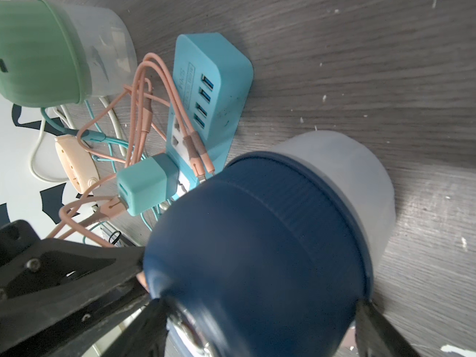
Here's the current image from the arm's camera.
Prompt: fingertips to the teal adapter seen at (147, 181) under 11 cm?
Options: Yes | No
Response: No

